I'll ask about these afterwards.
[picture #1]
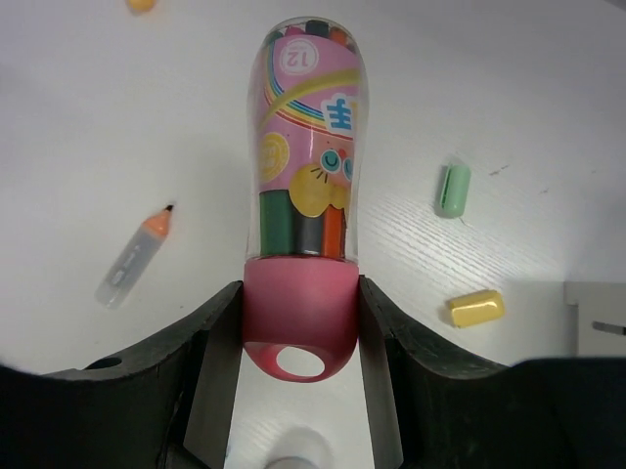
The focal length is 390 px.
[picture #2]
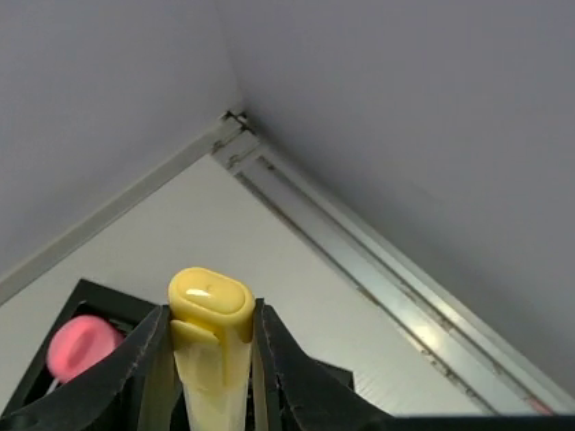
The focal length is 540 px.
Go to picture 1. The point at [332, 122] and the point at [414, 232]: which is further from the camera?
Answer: point at [414, 232]
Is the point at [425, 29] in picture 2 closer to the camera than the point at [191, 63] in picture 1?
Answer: yes
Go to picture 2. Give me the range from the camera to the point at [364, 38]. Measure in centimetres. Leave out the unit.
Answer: 33.5
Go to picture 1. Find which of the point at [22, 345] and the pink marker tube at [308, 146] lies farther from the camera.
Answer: point at [22, 345]
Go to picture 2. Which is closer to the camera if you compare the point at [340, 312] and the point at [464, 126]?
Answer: point at [464, 126]
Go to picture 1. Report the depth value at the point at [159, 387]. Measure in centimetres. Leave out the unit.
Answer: 6.6
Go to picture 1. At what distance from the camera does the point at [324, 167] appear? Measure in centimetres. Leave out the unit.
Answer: 13.6
